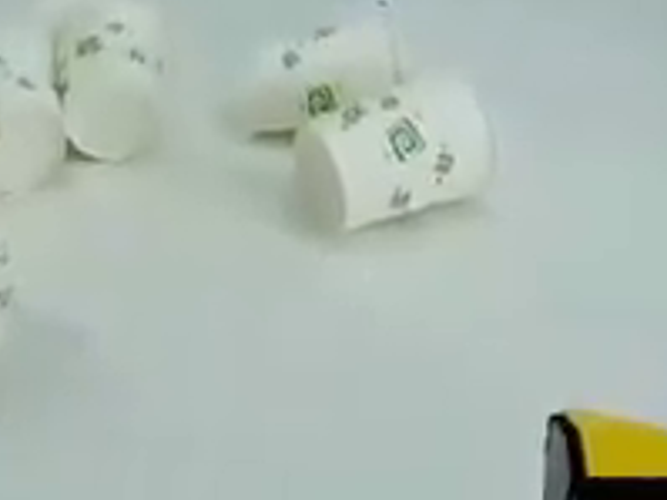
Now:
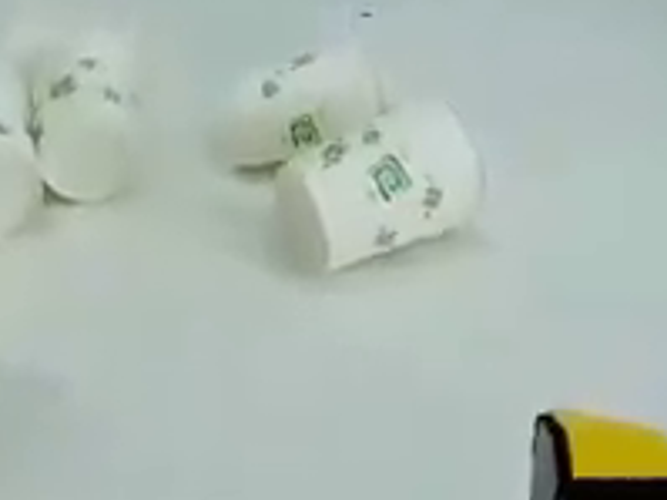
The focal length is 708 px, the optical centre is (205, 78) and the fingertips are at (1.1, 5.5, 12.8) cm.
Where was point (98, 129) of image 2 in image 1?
[123, 89]
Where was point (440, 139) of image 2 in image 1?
[455, 109]
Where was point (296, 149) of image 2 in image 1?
[313, 116]
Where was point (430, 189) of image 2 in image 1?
[443, 155]
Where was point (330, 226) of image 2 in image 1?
[348, 185]
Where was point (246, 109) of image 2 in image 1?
[265, 78]
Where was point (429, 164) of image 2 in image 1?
[443, 132]
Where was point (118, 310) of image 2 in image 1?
[139, 261]
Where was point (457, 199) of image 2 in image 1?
[469, 168]
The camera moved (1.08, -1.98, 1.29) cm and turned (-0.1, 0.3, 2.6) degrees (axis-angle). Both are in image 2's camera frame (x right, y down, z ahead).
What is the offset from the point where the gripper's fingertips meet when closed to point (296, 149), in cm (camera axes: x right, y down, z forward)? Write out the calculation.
In image 1: (313, 116)
Lens distortion: small
With the camera's turn undone = (313, 116) rotated by (0.1, -0.3, -2.6) degrees = (311, 110)
Shift in y = 110 - 149 = -39 px
Pixels from centre = 110 - 78 = 32 px
Depth = (focal length * move down - pixels from centre * move ahead) / shift = (708 * (-1.98) - 32 * 1.29) / (-39) = (-1401.84 - 41.28) / (-39) = -1443.12 / (-39) = 37.0 cm
Right of the camera = (x - centre x) * depth / focal length = (296 - 205) * 37.0 / 708 = 4.8 cm
Down from the camera = (y - centre y) * depth / focal length = (149 - 78) * 37.0 / 708 = 3.7 cm
Offset = (right, down, depth) - fingertips = (4.8, 3.7, 37.0) - (1.1, 5.5, 12.8) = (3.7, -1.8, 24.2) cm
Is that point where the fingertips would close? no
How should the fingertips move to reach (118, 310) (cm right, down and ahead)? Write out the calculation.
In image 1: (139, 261)
Lens distortion: too large to triangulate
Depth by eye: about 30.5 cm
Right of the camera: about -3.9 cm
Down from the camera: about 10.5 cm
Offset = (right, down, depth) - fingertips = (-3.9, 10.5, 30.5) - (1.1, 5.5, 12.8) = (-5.0, 5.0, 17.7) cm
Is that point where the fingertips would close? no
